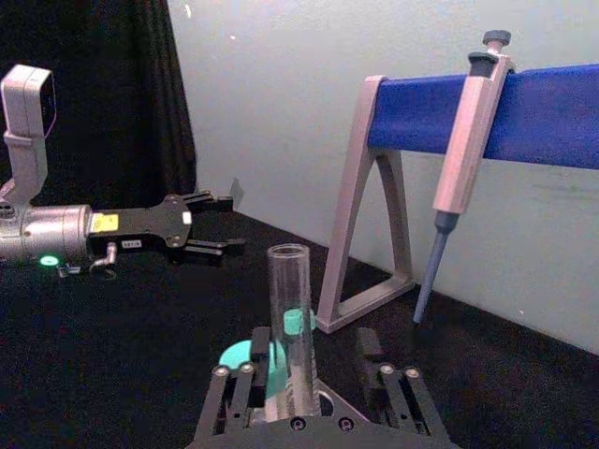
Question: What depth would a depth sensor at the camera report for point (76, 354)?
Answer: 15.3in

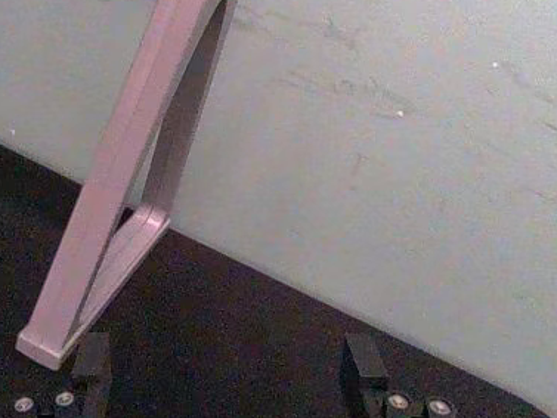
Question: What depth would a depth sensor at the camera report for point (46, 25)?
Answer: 16.0in

